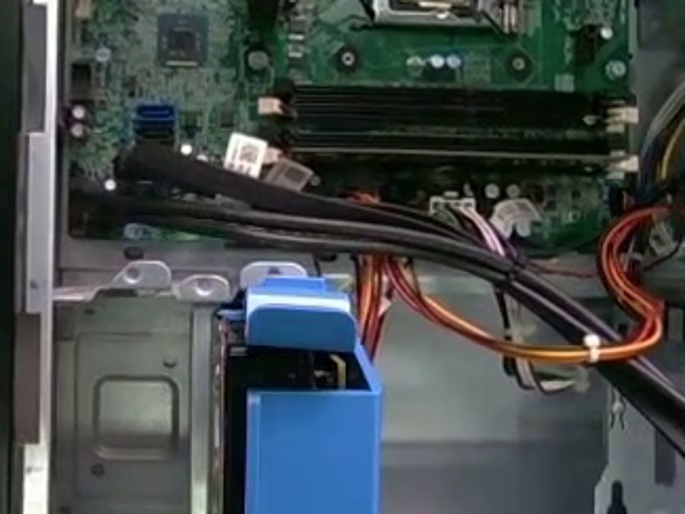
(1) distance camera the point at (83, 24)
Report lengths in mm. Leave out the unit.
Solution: 341
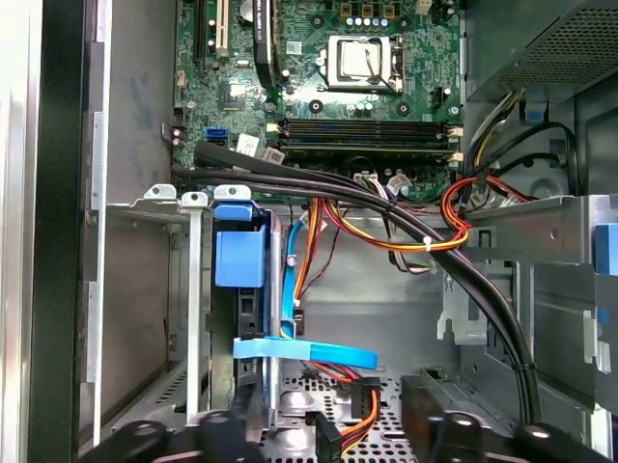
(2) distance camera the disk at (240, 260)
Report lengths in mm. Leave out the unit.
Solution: 180
